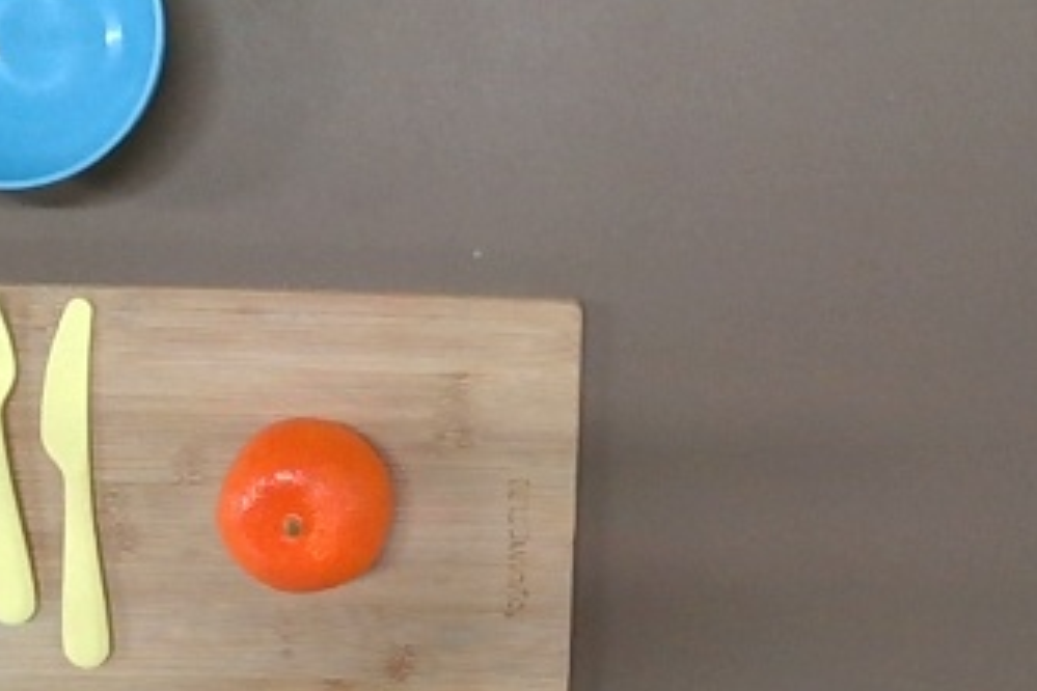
Which side edge, right or left, would the orange at <309, 493> leave the frame through if it took the shortest horizontal path out? -> left
If this camera image were flipped horizontally once, which side of the yellow knife at <66, 384> would the orange at <309, 493> be on: left or right? -> left
If only the right half of the picture were blacked out, would the yellow knife at <66, 384> be mostly blacked out too? -> no
Discarding the one that sits higher in the picture, which of the orange at <309, 493> or the yellow knife at <66, 384> is kept? -> the orange
Sweeping your gaze down the frame from its upper edge, which would you notice first, the yellow knife at <66, 384> or the orange at <309, 493>? -> the yellow knife
